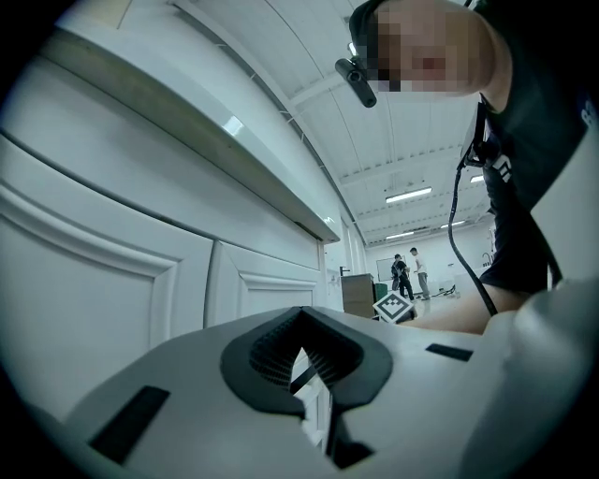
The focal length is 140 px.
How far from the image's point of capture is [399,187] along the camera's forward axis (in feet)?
10.03

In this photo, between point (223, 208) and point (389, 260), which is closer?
point (223, 208)

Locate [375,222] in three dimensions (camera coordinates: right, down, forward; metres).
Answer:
(2.542, -0.586, 4.354)

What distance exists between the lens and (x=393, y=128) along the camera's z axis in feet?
5.70

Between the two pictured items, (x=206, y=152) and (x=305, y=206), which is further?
(x=305, y=206)

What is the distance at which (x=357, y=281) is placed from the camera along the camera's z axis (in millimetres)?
1471

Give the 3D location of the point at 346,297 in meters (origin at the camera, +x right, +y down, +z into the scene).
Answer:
(0.529, 0.653, 1.471)

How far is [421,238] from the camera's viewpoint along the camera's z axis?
4.15 m

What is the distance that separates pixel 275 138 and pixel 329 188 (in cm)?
175.9

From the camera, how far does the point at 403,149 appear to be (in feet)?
6.79

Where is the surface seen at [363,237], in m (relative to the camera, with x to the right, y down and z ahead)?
(2.220, -0.089, 4.637)

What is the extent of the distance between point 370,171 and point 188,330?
3344 mm

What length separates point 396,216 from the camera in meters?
4.03

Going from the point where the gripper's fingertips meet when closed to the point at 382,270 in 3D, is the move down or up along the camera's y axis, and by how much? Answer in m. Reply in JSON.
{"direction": "down", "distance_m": 1.057}

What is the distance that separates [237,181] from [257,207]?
0.05 metres

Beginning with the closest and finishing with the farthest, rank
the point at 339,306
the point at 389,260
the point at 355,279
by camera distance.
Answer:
1. the point at 339,306
2. the point at 355,279
3. the point at 389,260

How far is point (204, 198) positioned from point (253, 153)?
76 millimetres

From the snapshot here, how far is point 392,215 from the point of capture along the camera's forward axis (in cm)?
396.7

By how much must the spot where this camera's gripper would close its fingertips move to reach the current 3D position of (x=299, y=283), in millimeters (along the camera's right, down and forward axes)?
(-9, 27, 147)

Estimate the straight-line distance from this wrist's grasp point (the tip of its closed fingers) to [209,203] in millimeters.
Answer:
144

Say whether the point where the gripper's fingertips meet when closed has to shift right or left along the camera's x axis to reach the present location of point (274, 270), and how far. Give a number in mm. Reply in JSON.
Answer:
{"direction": "left", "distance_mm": 45}

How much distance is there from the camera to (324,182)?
2.50m

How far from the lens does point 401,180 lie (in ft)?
9.22

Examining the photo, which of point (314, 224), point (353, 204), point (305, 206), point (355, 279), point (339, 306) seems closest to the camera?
point (305, 206)

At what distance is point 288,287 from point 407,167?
3.35 meters

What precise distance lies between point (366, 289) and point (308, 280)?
1403 mm

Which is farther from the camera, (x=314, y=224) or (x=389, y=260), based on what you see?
(x=389, y=260)
